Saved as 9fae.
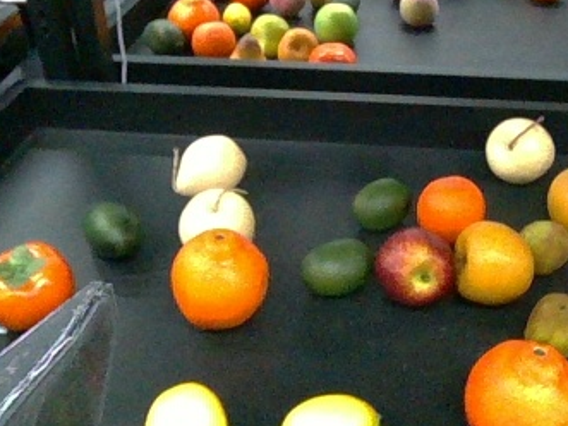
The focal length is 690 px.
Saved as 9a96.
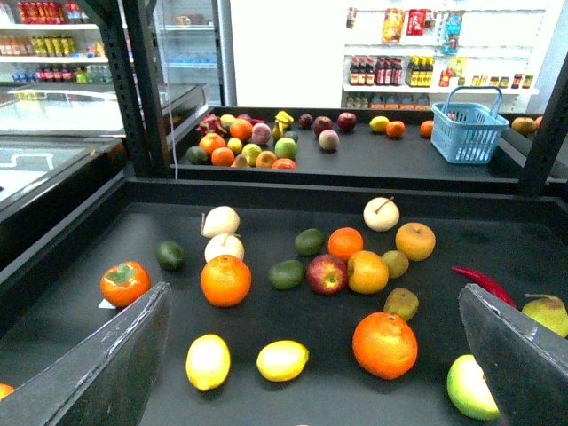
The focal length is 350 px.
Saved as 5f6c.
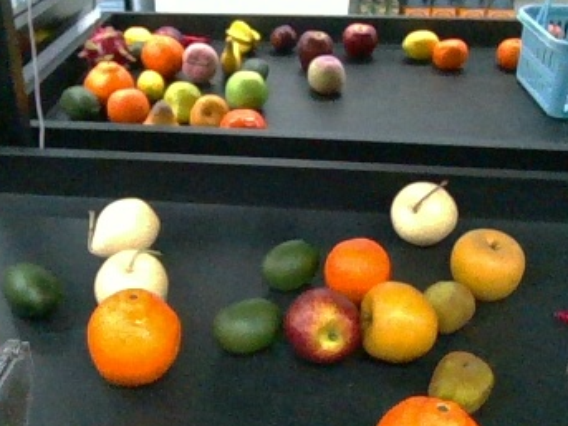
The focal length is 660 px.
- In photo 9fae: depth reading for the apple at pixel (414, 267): 70.2 cm.
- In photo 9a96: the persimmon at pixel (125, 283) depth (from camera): 67.2 cm.
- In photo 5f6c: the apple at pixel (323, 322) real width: 8.1 cm.
